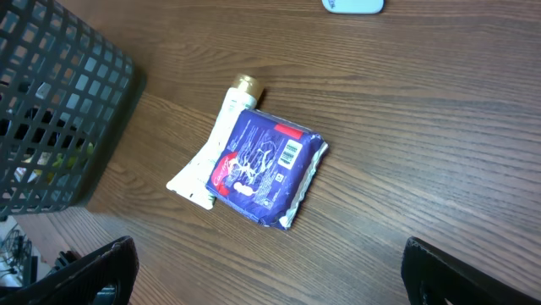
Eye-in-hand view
1. Suppose the image is cut in two down the middle and only the left piece is saved. Is the white tube in the saved piece?
Yes
2. If a vertical crop line were drawn between the white tube and the white barcode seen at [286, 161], which side, right or left, should you keep to retain the white barcode?
Right
